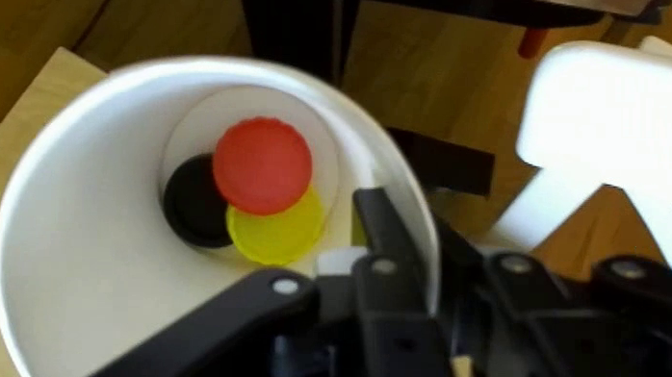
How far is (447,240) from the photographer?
146 mm

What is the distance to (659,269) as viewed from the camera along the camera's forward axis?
13.2 cm

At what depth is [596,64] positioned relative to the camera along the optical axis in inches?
14.85

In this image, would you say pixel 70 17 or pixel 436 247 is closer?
pixel 436 247

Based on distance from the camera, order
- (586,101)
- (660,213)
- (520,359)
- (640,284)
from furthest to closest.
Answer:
1. (660,213)
2. (586,101)
3. (640,284)
4. (520,359)

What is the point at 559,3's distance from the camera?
0.58m

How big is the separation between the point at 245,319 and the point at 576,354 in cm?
4.8

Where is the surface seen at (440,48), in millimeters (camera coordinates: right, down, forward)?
(209, -285, 1442)

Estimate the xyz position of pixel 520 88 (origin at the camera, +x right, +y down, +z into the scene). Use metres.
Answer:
(0.358, -0.197, 1.414)

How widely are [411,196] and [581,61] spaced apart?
0.868ft

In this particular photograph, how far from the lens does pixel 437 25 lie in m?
1.46

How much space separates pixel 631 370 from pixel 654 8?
544 millimetres

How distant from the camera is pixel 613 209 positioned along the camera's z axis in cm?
127.4

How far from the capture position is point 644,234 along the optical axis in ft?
4.14

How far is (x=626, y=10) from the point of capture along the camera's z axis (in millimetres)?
562

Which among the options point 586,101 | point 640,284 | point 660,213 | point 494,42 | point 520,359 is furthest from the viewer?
point 494,42

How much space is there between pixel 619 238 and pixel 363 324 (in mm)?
1250

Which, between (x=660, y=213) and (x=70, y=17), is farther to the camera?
(x=70, y=17)

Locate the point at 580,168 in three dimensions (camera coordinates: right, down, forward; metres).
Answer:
(0.144, -0.012, 0.436)

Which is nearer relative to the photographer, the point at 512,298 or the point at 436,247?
the point at 512,298

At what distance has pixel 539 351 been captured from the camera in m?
0.10

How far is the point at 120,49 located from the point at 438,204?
0.73 metres

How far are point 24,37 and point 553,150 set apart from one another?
1.33m
